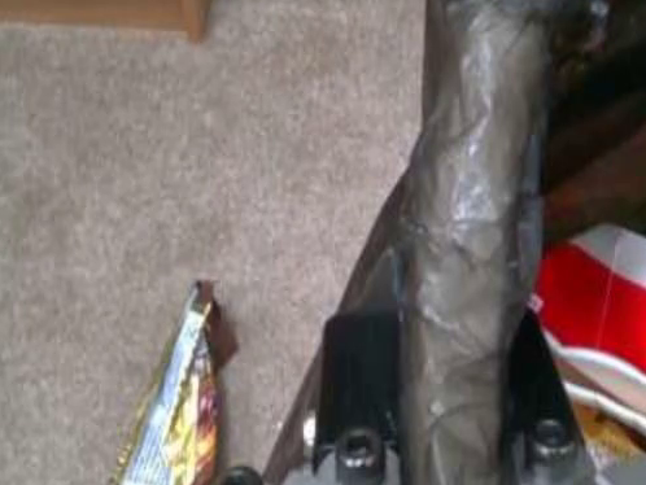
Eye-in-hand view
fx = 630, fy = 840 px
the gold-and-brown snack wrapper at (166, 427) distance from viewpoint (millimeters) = 414
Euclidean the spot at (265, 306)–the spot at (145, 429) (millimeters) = 109
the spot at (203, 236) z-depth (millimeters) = 517
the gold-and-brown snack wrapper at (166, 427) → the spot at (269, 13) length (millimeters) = 367
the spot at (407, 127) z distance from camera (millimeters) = 583
